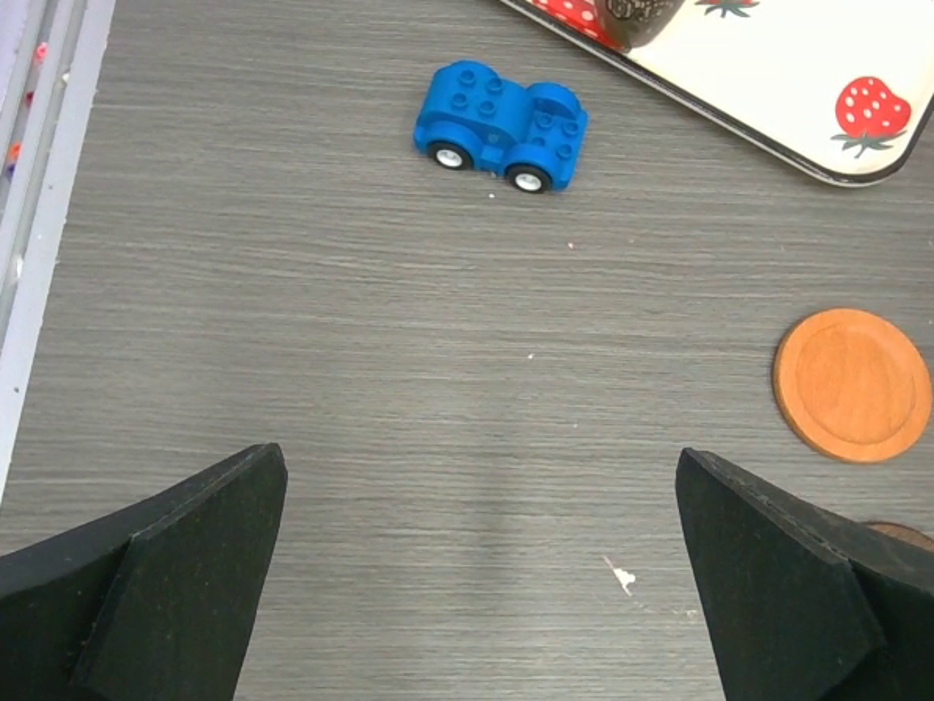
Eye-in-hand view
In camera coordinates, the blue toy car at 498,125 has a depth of 374 mm.
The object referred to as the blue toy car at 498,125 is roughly 93 mm long.
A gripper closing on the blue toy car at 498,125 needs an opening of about 49 mm.
